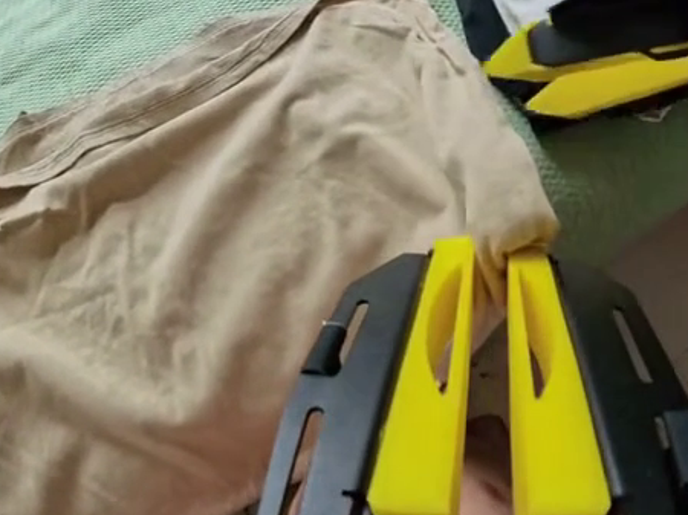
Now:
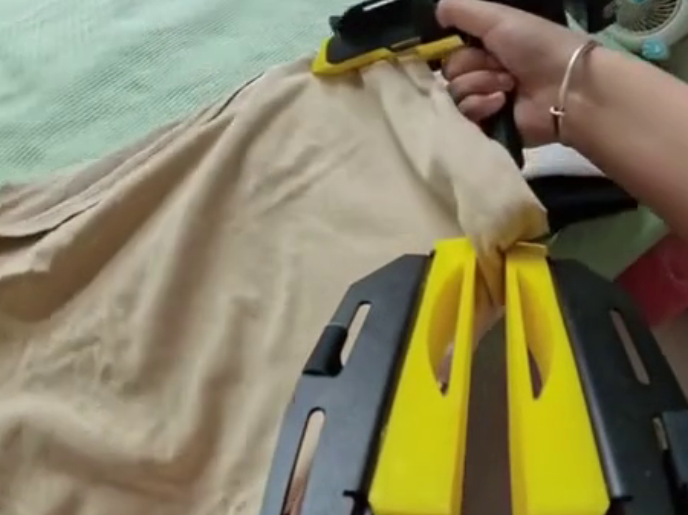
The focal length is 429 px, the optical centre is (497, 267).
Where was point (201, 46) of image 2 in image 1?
out of view
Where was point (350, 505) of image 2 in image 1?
on the gripper
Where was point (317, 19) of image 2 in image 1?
out of view
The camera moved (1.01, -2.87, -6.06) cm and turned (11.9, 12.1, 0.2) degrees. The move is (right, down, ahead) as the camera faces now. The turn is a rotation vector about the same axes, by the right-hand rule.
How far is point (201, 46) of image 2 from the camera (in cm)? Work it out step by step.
Match in image 1: out of view, so can't triangulate
Depth ≈ 42.4 cm
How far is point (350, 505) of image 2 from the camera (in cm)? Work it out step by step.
Match in image 1: it moves with the camera, so can't triangulate
Depth ≈ 6.2 cm
